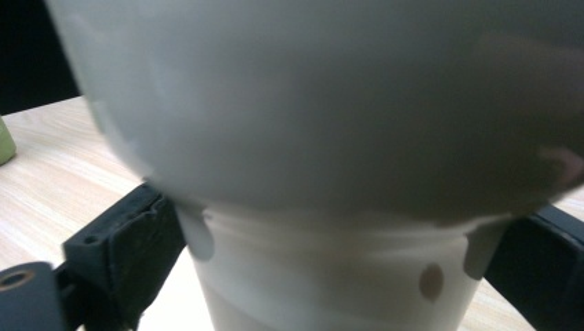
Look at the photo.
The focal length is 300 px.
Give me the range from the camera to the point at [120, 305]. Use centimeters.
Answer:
6.1 cm.
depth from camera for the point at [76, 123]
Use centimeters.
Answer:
44.1 cm.
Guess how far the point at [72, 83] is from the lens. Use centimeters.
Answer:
66.8 cm.
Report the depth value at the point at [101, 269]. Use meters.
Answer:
0.057 m.
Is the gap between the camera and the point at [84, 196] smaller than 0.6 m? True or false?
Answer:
True.
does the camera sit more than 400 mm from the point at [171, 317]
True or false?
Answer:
False.
